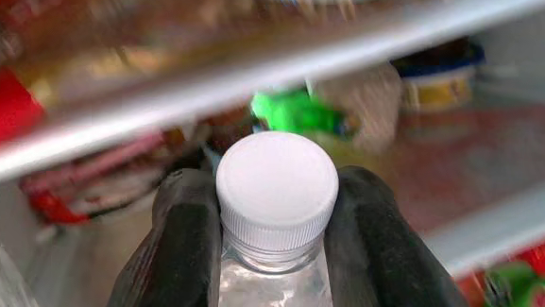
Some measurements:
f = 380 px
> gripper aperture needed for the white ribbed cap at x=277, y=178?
2.6cm
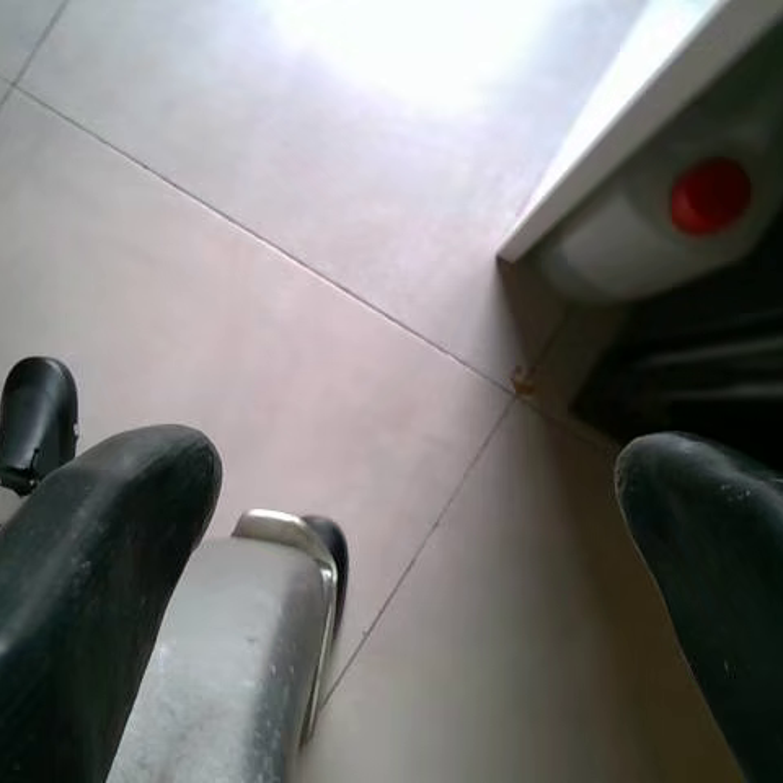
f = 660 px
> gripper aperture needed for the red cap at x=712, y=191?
5.4cm
